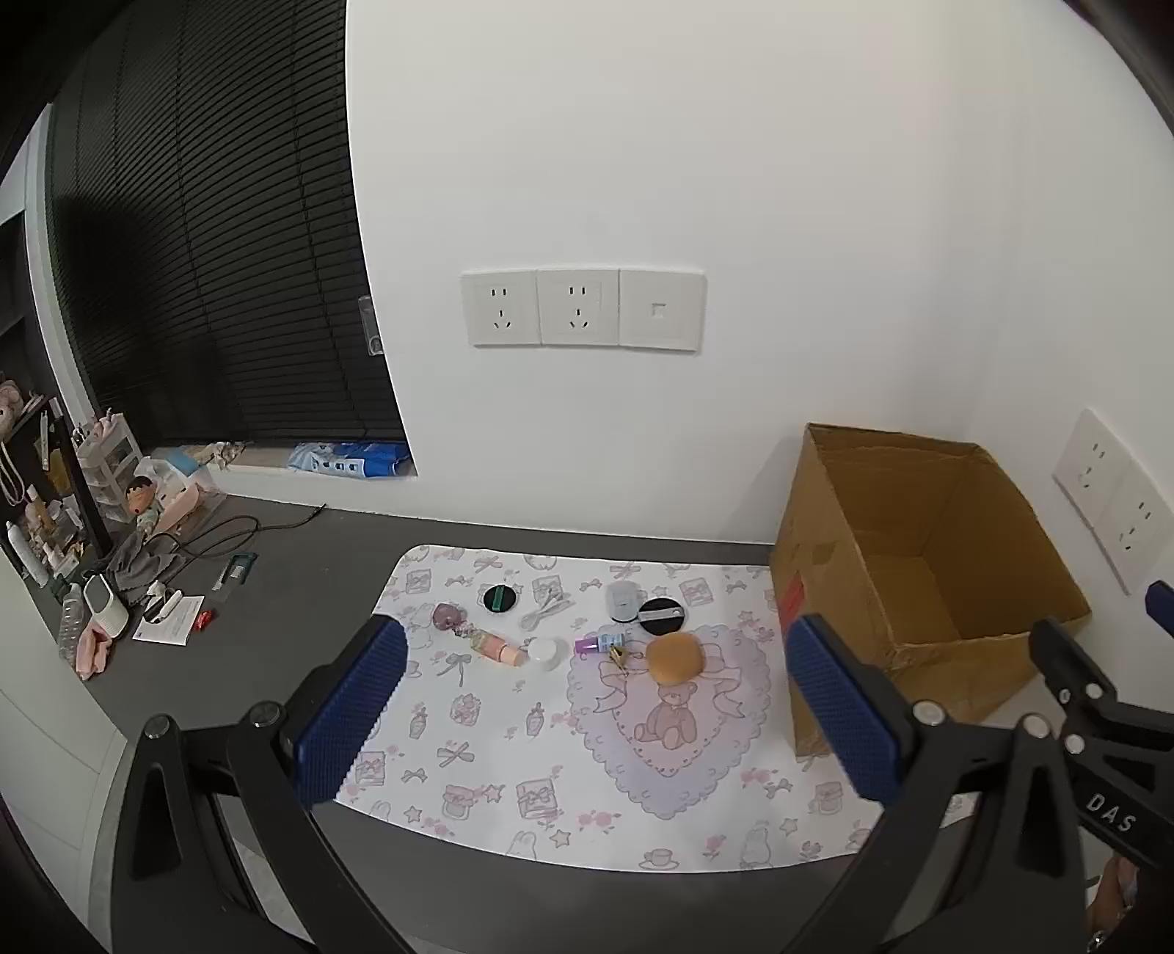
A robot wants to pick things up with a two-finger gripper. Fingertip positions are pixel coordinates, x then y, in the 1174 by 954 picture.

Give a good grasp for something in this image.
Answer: [[636, 651], [712, 663]]

